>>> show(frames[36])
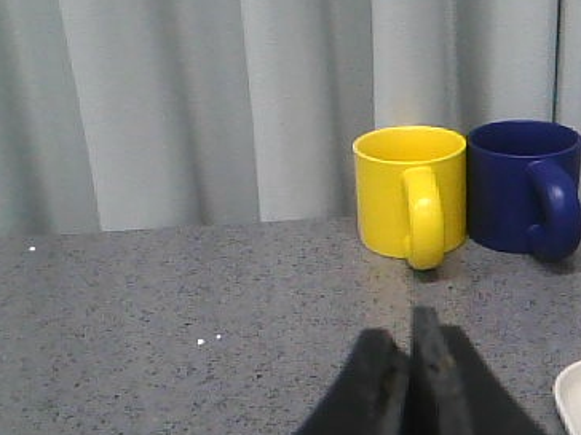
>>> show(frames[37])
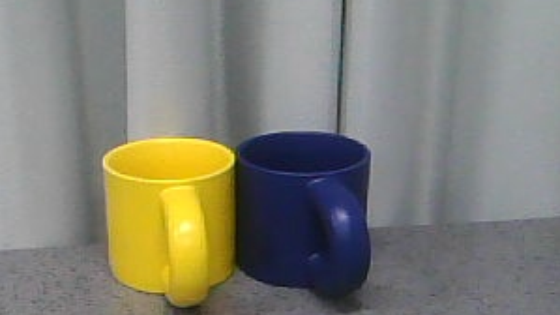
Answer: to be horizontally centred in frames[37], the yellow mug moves right.
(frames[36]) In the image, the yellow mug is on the right.
